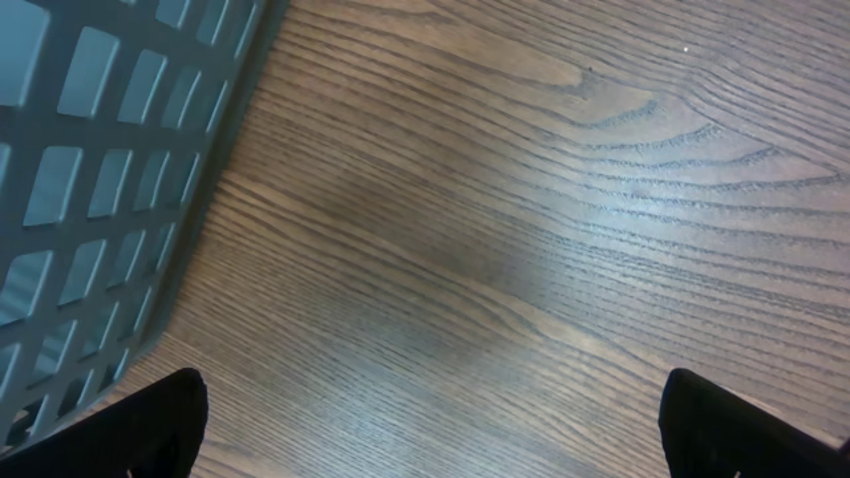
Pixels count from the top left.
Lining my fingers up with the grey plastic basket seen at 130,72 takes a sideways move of 9.9 centimeters left.
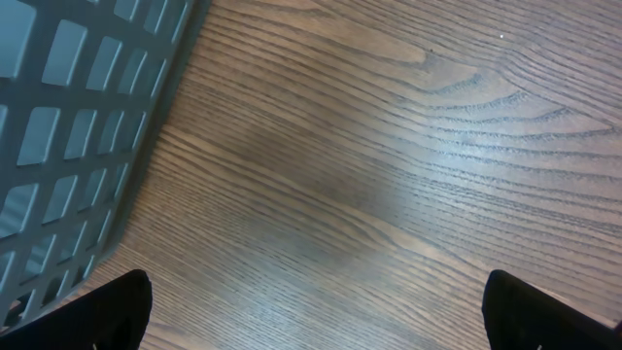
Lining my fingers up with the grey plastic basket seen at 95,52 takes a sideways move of 9.9 centimeters left.
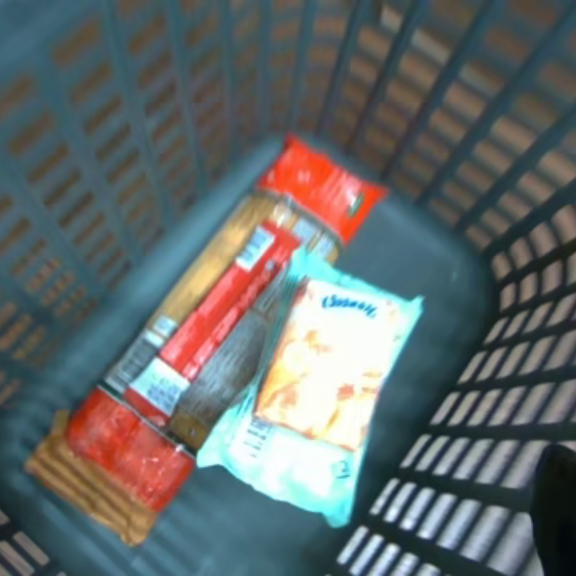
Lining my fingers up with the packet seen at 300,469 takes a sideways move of 2.5 centimeters right.
